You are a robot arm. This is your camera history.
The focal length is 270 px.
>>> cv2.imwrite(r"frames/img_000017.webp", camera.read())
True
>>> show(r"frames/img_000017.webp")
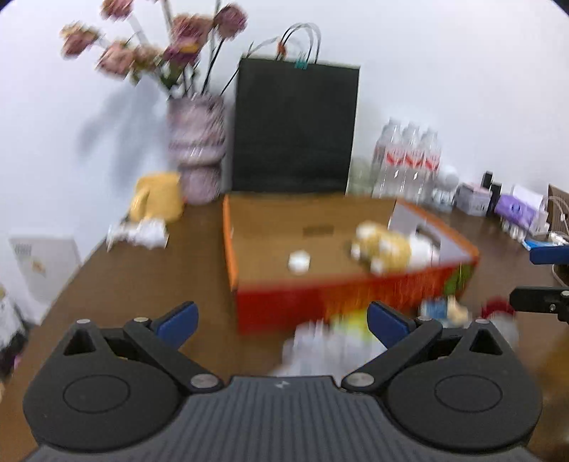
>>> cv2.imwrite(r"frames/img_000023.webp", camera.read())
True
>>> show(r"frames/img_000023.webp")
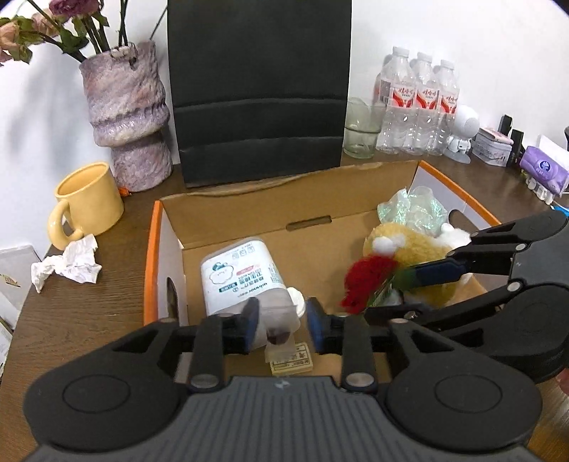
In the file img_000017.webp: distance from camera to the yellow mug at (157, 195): 0.455 meters
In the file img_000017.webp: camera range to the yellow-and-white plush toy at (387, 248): 0.346 meters
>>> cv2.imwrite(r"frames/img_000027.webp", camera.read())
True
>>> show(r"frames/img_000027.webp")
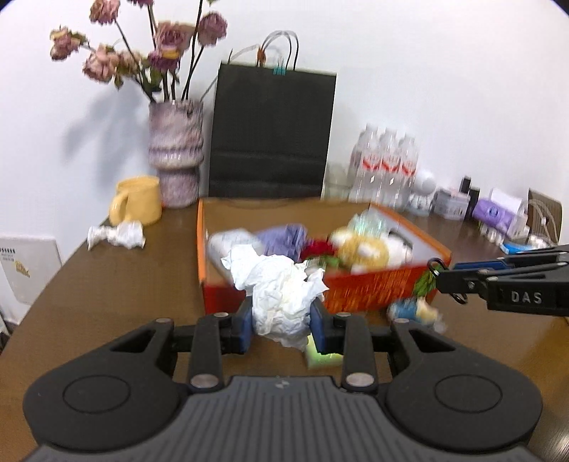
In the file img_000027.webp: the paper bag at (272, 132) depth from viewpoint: 0.536 meters
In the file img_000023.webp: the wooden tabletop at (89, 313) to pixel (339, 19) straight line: 0.482 meters
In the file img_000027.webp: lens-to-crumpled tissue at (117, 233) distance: 0.404 meters
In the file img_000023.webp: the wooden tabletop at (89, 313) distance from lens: 0.223 meters
